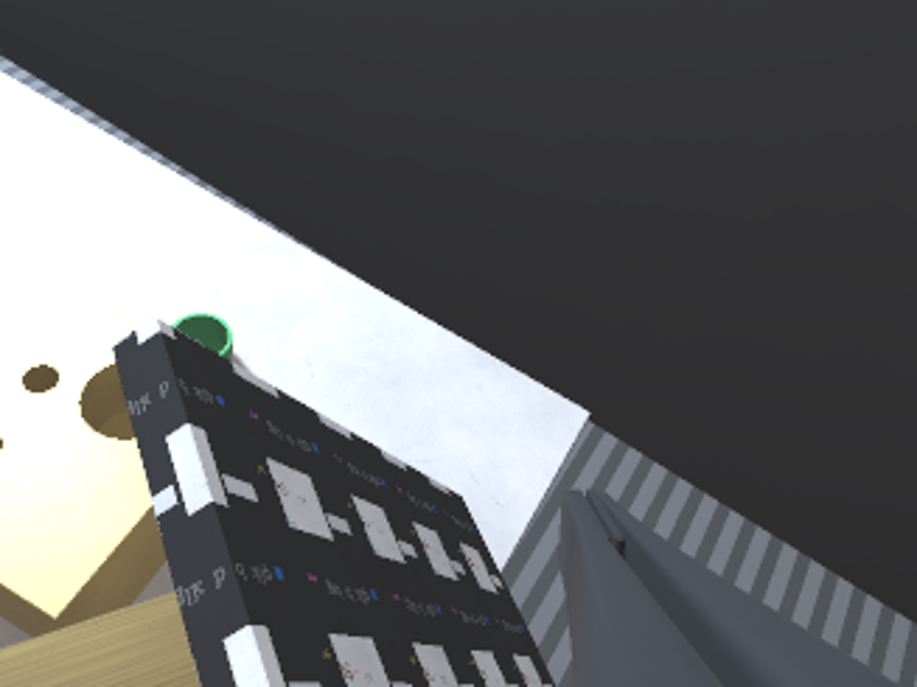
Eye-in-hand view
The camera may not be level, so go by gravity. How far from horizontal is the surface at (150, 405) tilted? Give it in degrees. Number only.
36
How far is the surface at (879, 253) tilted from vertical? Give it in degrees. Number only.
0
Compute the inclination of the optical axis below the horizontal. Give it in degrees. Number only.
50
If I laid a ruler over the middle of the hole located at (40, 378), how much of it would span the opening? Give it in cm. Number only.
1.6
